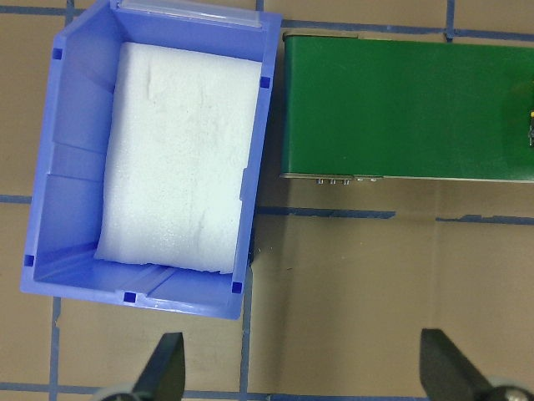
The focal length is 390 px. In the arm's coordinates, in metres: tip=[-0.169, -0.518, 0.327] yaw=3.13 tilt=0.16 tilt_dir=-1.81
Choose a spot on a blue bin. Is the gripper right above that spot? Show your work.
Blue bin: at (60, 267)
Going straight down, the gripper lands at: (272, 257)
Gap right in the image ≈ -0.217 m
Gap up in the image ≈ 0.005 m (measured parallel to the ground, though from here the point appears below the landing spot)
Image right, in the arm's axes = (cos(yaw), sin(yaw)) = (cos(3.13), sin(3.13)) = (-1.000, 0.012)
Image up, in the arm's axes = (-sin(yaw), cos(yaw)) = (-0.012, -1.000)
Move = gap right × image right + gap up × image up = -0.217 × (-1.000, 0.012) + 0.005 × (-0.012, -1.000) = (0.217, -0.008) m
New position = tip + move = (-0.169, -0.518) + (0.217, -0.008) = (0.048, -0.526) m
Length of the move = √(0.217² + (-0.008)²) = 0.217 m
Lined up (within 0.02 m)? 0.217 ≥ 0.02, so no
